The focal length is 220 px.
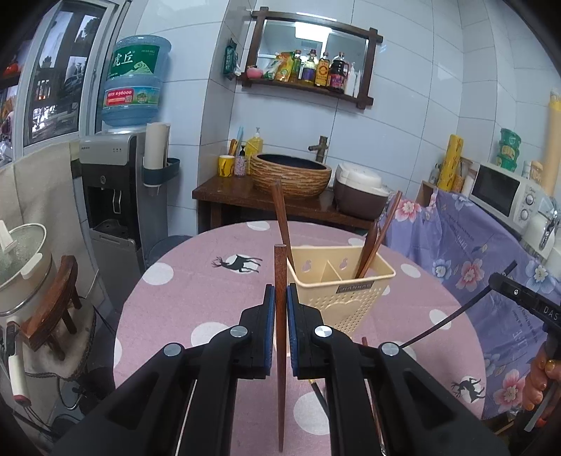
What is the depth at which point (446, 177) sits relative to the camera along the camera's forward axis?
37.90 inches

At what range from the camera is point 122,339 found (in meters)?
0.237

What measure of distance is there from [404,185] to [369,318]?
1174mm

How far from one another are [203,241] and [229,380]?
1.638 ft

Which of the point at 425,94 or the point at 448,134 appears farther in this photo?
the point at 448,134

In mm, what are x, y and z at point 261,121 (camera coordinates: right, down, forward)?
(-113, -650, 1107)

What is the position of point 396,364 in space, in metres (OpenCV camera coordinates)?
(0.040, 0.044, 0.056)

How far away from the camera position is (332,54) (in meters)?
0.860

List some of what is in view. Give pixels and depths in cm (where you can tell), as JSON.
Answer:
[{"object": "thin dark chopstick", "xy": [452, 317]}, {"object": "water bottle", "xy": [135, 81]}, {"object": "brown chopstick", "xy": [279, 281], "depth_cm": 11.2}, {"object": "counter", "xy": [196, 288], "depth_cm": 37.8}, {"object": "holder", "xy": [337, 281]}]

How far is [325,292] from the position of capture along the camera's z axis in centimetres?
22.2

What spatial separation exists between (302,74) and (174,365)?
4.065ft

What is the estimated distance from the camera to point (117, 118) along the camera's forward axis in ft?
1.752

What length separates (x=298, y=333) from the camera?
7.9 cm

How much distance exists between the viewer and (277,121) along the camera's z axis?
110.1cm

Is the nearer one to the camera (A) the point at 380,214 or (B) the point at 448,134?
(A) the point at 380,214

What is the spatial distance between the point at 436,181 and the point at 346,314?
1.315m

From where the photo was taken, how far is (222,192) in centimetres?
86.6
